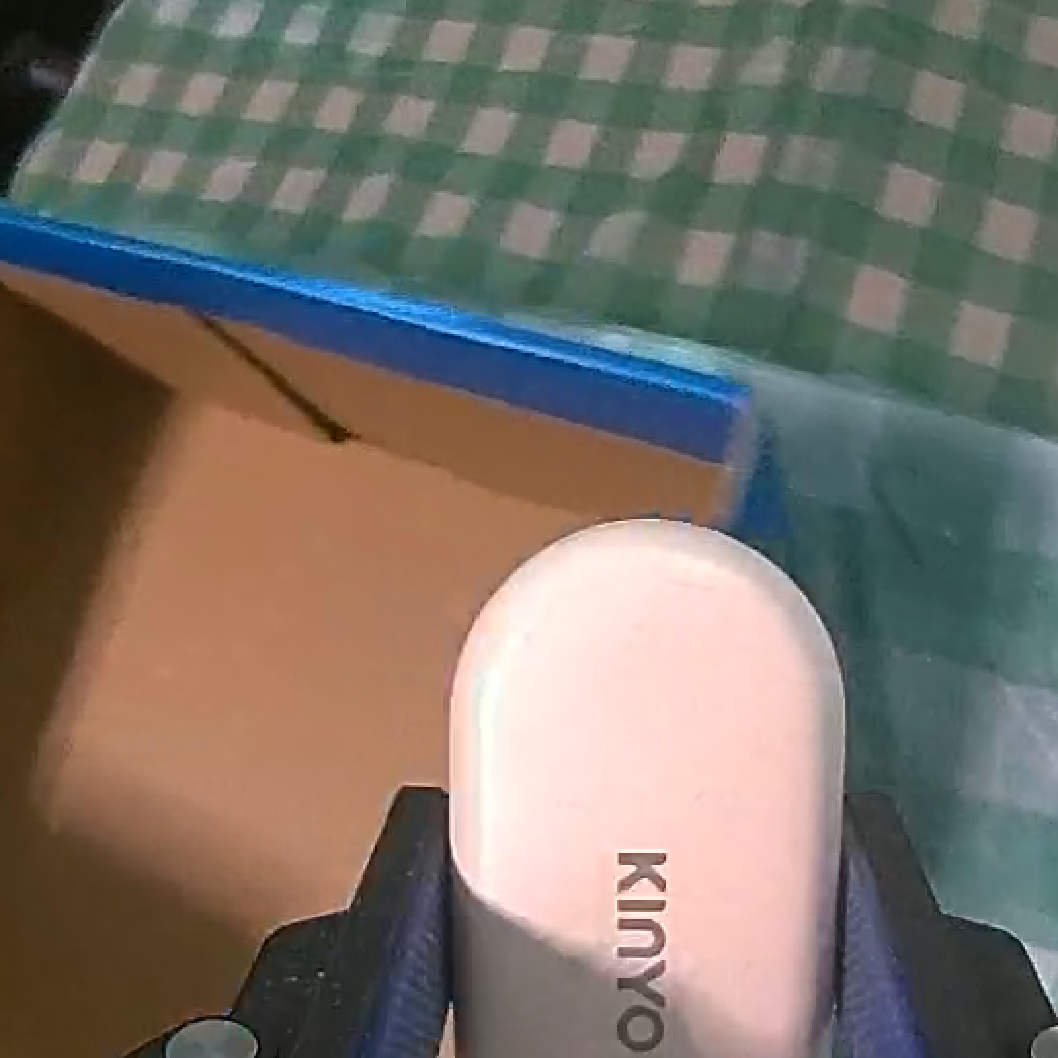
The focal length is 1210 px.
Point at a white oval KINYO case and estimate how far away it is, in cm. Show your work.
Location: (643, 682)
Edge pixels: (453, 895), (836, 895)
Size in the image = 836 - 453 = 383 px
Physical size: about 3.4 cm
Distance = focal length * physical size / size in the image = 1210 * 3.4 / 383 = 10.7 cm
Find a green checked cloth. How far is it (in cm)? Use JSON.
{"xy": [957, 155], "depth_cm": 67.5}
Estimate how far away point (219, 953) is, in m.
0.286
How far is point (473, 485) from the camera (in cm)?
30.9
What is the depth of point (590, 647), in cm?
10.3
